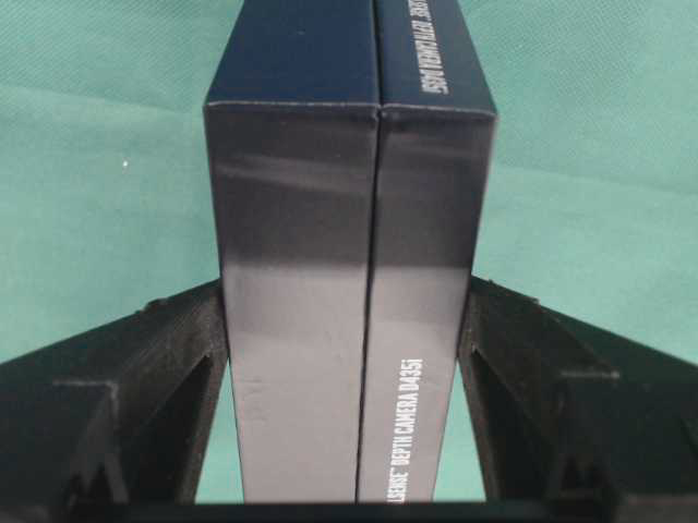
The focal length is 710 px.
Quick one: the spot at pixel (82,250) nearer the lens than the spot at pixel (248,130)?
no
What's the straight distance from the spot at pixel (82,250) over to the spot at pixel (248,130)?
200 mm
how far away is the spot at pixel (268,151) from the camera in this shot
116 mm
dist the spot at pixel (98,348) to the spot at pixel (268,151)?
41 mm
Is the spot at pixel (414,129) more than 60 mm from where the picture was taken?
yes
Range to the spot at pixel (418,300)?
136 mm
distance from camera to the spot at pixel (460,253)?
130 mm
